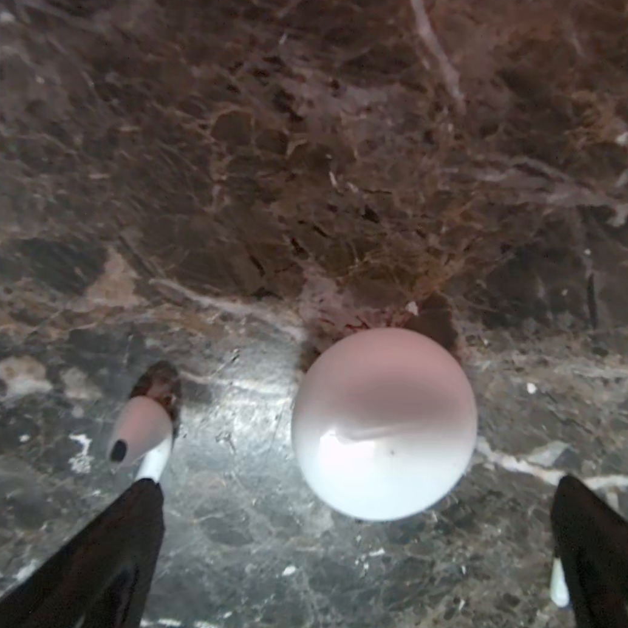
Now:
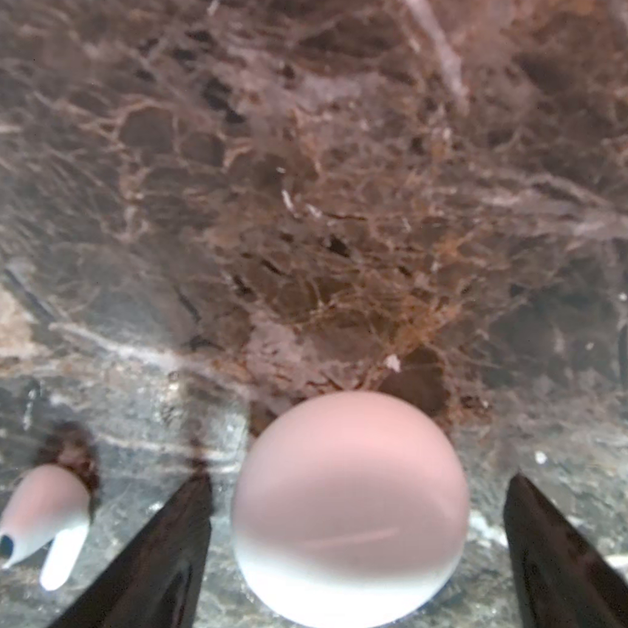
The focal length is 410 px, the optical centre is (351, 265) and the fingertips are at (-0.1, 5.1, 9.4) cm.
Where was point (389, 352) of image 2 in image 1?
[410, 299]
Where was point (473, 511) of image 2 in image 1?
[479, 436]
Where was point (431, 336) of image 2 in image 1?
[442, 286]
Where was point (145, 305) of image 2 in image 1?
[223, 263]
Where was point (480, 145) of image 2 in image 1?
[474, 136]
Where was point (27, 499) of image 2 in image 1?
[130, 420]
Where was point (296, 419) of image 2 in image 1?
[342, 347]
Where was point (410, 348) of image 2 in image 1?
[425, 295]
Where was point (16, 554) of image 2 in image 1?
[124, 460]
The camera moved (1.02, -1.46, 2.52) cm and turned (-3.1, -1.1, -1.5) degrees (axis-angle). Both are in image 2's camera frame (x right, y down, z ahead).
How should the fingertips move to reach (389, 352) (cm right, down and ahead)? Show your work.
In image 1: (410, 299)
Lens distortion: small
Corrected for the turn = (410, 299) rotated by (3.1, 1.1, 1.5) degrees = (417, 278)
Shift in y = 278 − 352 = -74 px
Pixels from centre = 278 − 265 = 13 px
Depth = (focal length × move down − pixels from centre × move ahead) / shift = (410 × (-1.46) − 13 × 2.52) / (-74) = (-598.6 − 32.76) / (-74) = -631.36 / (-74) = 8.5 cm
Right of the camera = (x − centre x) × depth / focal length = (389 − 351) × 8.5 / 410 = 0.8 cm
Down from the camera = (y − centre y) × depth / focal length = (352 − 265) × 8.5 / 410 = 1.8 cm
From the fingertips = (right, down, depth) − fingertips = (0.8, 1.8, 8.5) − (-0.1, 5.1, 9.4) = (0.9, -3.3, -0.9) cm
If I closed now, would that point be between the fingertips? no
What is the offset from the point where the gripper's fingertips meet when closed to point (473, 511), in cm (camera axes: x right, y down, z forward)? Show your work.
In image 1: (479, 436)
Lens distortion: small
Corrected for the turn = (479, 436) rotated by (3.1, 1.1, 1.5) degrees = (481, 415)
Shift in y = 415 − 511 = -96 px
Pixels from centre = 415 − 265 = 150 px
Depth = (focal length × move down − pixels from centre × move ahead) / shift = (410 × (-1.46) − 150 × 2.52) / (-96) = (-598.6 − 378) / (-96) = -976.6 / (-96) = 10.2 cm
Right of the camera ≈ 3.0 cm
Down from the camera ≈ 5.7 cm
From the fingertips = (right, down, depth) − fingertips = (3.0, 5.7, 10.2) − (-0.1, 5.1, 9.4) = (3.1, 0.6, 0.8) cm
If I closed now, would that point be between the fingertips? maybe
